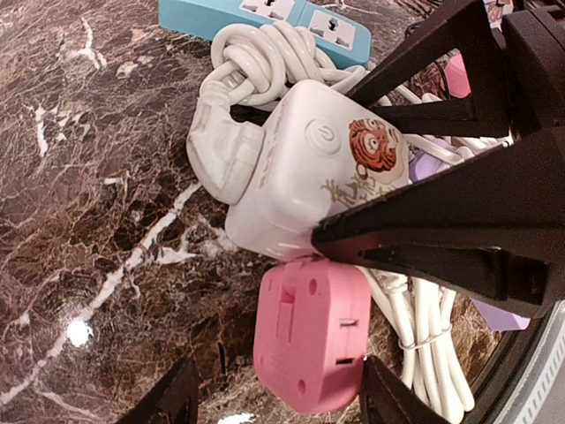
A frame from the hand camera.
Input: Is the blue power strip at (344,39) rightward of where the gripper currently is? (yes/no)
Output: yes
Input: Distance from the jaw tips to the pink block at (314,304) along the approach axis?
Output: 0.5 in or so.
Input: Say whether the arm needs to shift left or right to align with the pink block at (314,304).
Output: Pretty sure it's right.
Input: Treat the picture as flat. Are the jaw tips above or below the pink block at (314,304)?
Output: The jaw tips appear below the pink block at (314,304) in the picture.
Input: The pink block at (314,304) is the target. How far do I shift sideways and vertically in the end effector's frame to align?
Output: Shift 0.4 in right and 0.8 in up.
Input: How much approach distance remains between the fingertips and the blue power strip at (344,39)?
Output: I'd say 6.2 in.
